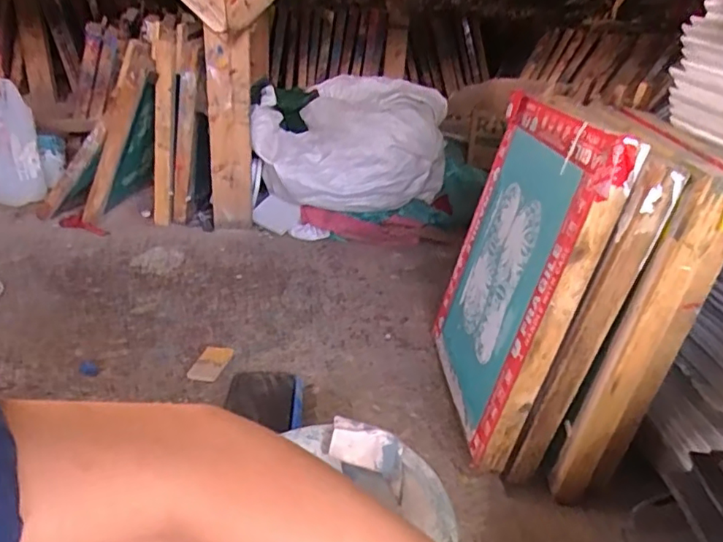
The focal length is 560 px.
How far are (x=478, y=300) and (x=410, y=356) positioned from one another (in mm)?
204

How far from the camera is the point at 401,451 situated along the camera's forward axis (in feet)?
2.081

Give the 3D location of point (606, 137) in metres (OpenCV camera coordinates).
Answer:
(0.277, -0.151, 0.639)

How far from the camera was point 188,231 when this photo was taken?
147.3 cm

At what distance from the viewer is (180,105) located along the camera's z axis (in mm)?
1278

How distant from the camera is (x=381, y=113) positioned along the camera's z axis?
4.672 ft

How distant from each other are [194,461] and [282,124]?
143.8 centimetres

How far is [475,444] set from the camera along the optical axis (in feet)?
2.636

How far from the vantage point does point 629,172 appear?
0.617 m

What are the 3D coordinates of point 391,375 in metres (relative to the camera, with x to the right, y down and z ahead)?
(0.054, 0.188, 1.013)

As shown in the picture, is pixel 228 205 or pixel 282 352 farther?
pixel 228 205

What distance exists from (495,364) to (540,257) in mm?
168

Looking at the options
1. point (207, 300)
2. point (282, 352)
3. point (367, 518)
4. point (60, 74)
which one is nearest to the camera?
point (367, 518)

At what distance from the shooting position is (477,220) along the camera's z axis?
3.308 ft

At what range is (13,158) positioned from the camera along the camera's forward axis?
4.814 feet

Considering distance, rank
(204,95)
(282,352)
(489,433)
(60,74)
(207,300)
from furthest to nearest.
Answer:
(60,74), (204,95), (207,300), (282,352), (489,433)

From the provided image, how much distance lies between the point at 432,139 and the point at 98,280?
0.859m

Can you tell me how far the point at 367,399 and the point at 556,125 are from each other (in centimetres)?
51.7

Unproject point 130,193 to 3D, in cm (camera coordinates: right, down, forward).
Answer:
(-60.5, -20.2, 147.7)

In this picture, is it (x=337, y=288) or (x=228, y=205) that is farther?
(x=228, y=205)

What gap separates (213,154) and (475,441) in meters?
1.003

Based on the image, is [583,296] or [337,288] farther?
[337,288]

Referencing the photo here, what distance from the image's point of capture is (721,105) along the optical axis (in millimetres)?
677
